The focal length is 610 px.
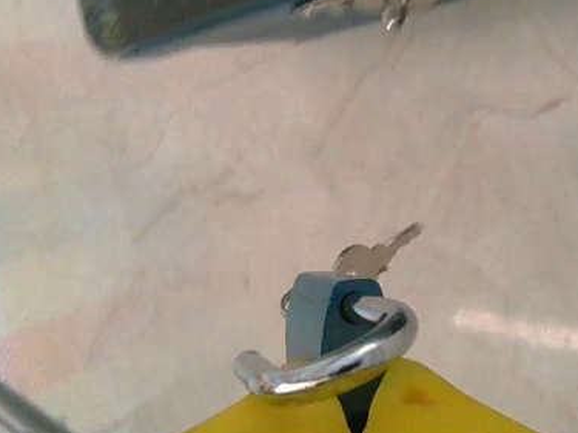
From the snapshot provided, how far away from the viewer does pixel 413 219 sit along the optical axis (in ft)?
0.65

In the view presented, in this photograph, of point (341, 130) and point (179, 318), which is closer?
point (341, 130)

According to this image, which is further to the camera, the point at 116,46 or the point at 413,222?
the point at 413,222

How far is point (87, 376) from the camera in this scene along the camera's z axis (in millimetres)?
437

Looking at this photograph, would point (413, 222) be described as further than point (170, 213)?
No

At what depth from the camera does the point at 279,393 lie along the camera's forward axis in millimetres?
79

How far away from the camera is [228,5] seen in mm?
127

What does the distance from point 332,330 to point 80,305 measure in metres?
0.35

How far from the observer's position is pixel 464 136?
0.18 metres

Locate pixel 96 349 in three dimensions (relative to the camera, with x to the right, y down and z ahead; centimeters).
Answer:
(-12.4, 8.5, 41.3)

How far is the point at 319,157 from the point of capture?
224mm

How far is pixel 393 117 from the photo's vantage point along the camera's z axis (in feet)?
0.64

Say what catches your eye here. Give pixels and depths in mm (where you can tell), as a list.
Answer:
- latch [372, 0]: 119 mm
- padlock [313, 315]

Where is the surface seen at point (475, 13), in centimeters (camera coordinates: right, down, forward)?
(5.3, -5.8, 16.4)

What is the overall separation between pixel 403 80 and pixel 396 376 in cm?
12.4

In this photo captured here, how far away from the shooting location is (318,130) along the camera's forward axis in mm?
221

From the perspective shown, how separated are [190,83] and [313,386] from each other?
0.701 feet

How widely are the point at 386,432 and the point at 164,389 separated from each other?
0.31 meters
